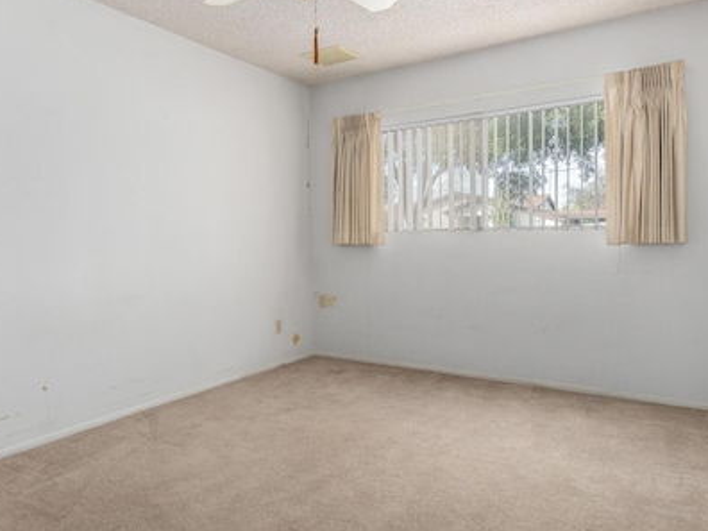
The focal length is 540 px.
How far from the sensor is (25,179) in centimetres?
274

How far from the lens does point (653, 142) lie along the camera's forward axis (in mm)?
3678

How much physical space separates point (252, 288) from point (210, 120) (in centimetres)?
141

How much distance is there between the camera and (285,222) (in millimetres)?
4869

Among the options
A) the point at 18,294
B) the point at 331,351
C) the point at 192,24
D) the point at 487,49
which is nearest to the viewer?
the point at 18,294

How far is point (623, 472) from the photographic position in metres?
2.72

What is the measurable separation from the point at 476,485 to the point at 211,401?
188 cm

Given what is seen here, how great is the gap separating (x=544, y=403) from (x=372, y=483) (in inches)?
68.1

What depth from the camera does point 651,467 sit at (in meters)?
2.80

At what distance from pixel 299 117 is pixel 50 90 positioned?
8.23 feet

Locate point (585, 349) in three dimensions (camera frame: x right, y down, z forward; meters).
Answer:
(1.58, 0.57, 4.06)

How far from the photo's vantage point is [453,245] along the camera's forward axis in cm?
453

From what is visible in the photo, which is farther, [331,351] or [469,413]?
[331,351]

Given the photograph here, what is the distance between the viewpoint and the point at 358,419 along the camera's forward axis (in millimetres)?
3394

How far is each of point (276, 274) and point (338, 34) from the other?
2056 millimetres

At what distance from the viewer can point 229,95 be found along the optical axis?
418 cm

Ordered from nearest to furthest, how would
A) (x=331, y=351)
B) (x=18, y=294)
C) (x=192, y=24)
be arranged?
1. (x=18, y=294)
2. (x=192, y=24)
3. (x=331, y=351)

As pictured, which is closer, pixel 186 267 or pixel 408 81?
pixel 186 267

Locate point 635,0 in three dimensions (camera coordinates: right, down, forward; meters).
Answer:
(1.72, -1.65, 3.51)

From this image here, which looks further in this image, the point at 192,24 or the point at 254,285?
the point at 254,285

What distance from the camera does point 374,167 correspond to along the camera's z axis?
4.75 meters

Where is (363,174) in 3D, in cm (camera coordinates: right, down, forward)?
(7, -81, 479)

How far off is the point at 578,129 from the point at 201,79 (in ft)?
9.02
